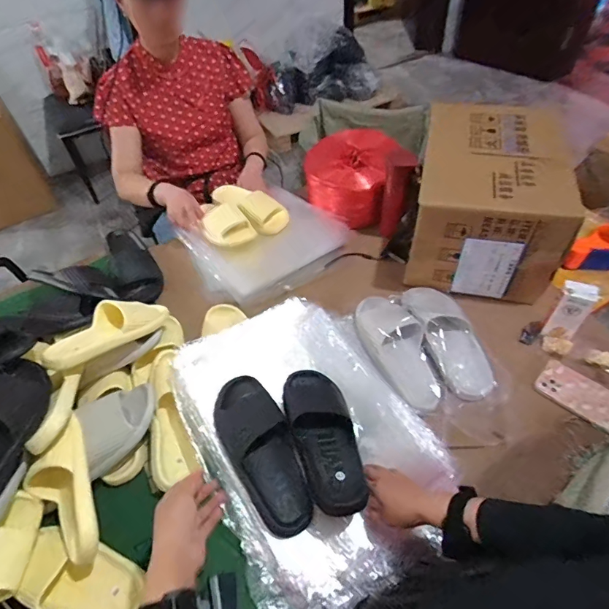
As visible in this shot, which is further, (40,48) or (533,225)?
(40,48)

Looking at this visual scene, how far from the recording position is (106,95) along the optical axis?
110.9cm

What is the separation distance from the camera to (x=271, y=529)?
2.086 ft

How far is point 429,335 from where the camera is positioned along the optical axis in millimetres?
810

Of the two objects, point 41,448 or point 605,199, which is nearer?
point 41,448

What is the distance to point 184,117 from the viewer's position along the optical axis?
1.178 metres

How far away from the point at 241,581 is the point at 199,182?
1.017 meters

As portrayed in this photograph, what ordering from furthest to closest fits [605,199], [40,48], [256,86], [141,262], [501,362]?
[256,86]
[40,48]
[605,199]
[141,262]
[501,362]

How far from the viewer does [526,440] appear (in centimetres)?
72.7

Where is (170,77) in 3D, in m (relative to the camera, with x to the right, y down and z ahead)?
(-0.353, -0.599, 1.124)

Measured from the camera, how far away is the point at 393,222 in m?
0.993

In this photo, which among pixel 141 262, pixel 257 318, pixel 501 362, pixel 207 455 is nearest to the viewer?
pixel 207 455

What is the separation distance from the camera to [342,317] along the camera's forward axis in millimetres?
892

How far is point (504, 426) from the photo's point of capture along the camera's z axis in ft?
2.433

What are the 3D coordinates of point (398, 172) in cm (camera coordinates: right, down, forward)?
(20.0, -28.1, 91.1)

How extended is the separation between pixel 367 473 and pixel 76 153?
2.058 m

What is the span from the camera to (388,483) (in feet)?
2.059

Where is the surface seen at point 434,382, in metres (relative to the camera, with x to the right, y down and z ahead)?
(0.236, 0.142, 0.779)

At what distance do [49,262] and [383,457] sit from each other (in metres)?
1.853

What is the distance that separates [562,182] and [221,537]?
2.860ft

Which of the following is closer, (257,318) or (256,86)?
(257,318)

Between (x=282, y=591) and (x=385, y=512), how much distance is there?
0.195 meters

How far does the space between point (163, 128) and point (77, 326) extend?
62.6cm
